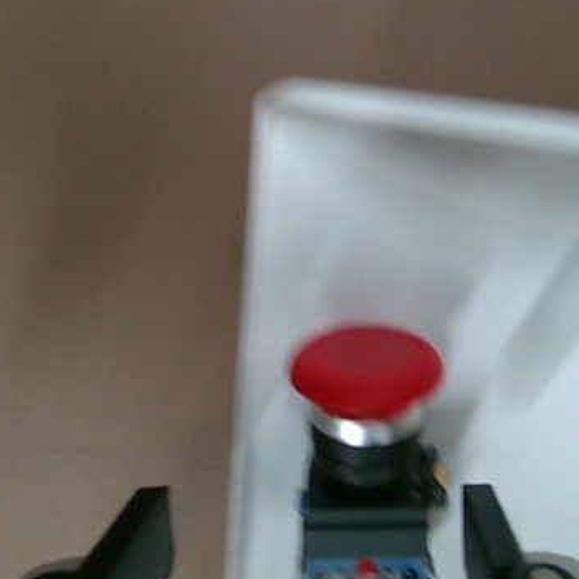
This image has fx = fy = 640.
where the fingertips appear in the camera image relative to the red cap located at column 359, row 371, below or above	Below.
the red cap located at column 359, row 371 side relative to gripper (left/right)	Right.
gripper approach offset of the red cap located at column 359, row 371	6 centimeters.
